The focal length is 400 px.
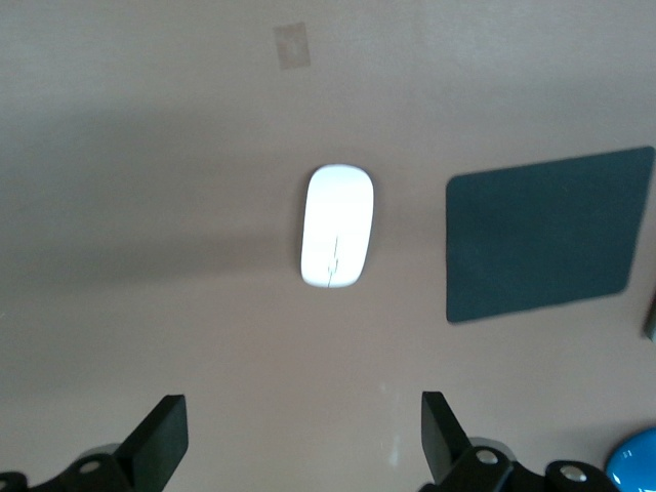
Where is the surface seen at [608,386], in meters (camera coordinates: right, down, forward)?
(0.348, 0.171, 0.494)

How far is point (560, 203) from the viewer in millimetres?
382

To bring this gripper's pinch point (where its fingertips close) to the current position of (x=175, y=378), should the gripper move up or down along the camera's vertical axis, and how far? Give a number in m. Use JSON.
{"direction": "down", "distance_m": 0.070}

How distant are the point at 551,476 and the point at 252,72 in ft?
1.00

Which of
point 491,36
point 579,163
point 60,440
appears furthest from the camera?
point 60,440

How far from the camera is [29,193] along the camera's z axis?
319 mm

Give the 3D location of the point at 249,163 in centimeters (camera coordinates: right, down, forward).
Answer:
(-6.8, -7.3, 33.2)

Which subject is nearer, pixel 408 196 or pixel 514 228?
pixel 408 196

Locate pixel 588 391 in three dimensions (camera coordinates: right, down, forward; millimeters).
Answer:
(323, 176, 494)

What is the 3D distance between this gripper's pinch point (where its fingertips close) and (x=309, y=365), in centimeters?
26.6

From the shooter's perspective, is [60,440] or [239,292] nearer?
[239,292]

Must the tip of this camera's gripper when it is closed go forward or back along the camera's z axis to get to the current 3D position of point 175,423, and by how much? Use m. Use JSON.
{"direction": "back", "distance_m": 0.023}

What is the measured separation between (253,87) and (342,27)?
82 mm

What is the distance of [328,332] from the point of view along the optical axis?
41.0 centimetres

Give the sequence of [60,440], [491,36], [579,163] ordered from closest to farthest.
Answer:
[491,36] < [579,163] < [60,440]

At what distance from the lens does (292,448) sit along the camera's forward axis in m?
0.47

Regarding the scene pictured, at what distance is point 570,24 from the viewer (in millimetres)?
319

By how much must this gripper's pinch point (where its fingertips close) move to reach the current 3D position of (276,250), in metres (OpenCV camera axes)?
(-0.040, -0.062, 0.203)

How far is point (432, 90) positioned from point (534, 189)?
13.9 cm

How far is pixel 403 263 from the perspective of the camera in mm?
389

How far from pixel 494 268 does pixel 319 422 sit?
0.857ft

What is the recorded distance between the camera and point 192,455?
17.86 inches

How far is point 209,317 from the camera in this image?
385 mm

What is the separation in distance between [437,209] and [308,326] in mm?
171

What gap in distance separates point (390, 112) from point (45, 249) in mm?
317

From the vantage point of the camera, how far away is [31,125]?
0.985ft

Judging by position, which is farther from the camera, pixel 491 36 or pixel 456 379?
pixel 456 379
